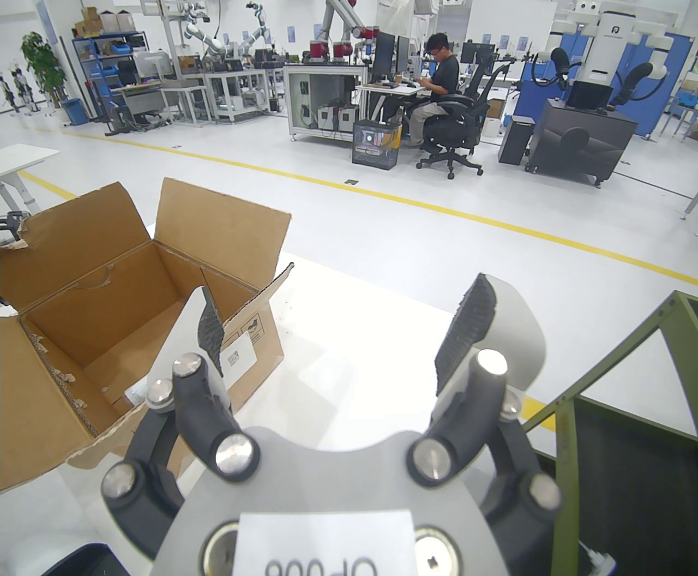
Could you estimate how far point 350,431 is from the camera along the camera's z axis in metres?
0.392

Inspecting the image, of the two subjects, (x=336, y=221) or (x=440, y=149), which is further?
(x=440, y=149)

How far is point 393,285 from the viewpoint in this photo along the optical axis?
148.9 centimetres

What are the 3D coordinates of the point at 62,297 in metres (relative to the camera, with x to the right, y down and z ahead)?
(-0.441, 0.024, 0.398)

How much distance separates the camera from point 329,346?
1.652 feet

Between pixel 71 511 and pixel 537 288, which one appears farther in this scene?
pixel 537 288

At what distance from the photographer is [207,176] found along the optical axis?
2.689 meters

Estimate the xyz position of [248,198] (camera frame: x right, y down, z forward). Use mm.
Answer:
(-788, -729, 2298)

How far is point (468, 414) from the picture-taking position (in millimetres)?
67

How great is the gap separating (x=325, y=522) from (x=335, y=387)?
0.419m

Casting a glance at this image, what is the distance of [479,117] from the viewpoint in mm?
2438

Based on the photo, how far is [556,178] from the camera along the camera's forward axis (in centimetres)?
263.0

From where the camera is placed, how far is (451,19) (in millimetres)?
4215

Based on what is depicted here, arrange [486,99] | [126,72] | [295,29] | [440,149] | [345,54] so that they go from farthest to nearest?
[295,29] → [126,72] → [345,54] → [440,149] → [486,99]

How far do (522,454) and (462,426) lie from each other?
2.6 centimetres

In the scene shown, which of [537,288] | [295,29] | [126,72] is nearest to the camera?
[537,288]

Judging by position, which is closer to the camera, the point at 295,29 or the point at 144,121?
the point at 144,121

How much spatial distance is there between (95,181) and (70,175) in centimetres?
53.7

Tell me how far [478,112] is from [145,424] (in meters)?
3.102

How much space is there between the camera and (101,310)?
457 mm

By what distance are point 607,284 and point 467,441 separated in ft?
7.043

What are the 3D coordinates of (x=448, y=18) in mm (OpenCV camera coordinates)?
(1994, -4702, 4225)

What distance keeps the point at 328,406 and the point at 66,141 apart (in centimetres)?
640.7
